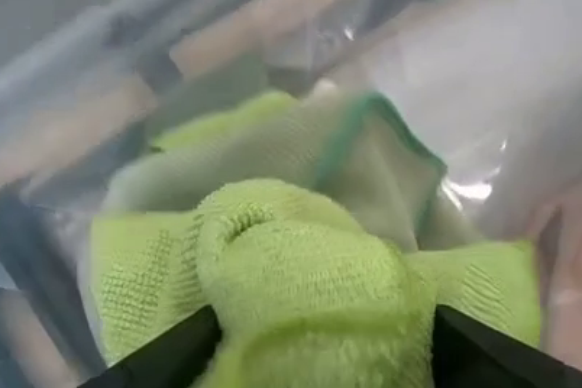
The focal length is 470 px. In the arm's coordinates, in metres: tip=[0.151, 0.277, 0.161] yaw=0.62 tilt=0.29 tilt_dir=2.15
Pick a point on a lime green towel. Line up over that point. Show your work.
Lime green towel: at (314, 272)
Going straight down, the gripper lands at: (331, 329)
Gap right in the image ≈ -0.005 m
Gap up in the image ≈ 0.015 m
Image right, in the arm's axes = (cos(yaw), sin(yaw)) = (cos(0.62), sin(0.62)) = (0.814, 0.581)
Image up, in the arm's axes = (-sin(yaw), cos(yaw)) = (-0.581, 0.814)
Move = gap right × image right + gap up × image up = -0.005 × (0.814, 0.581) + 0.015 × (-0.581, 0.814) = (-0.013, 0.009) m
Goal = tip + move = (0.151, 0.277) + (-0.013, 0.009) = (0.138, 0.286) m
Distance to move = √((-0.013)² + 0.009²) = 0.016 m
Lined up before the move (within 0.02 m)? 0.016 < 0.02, so yes
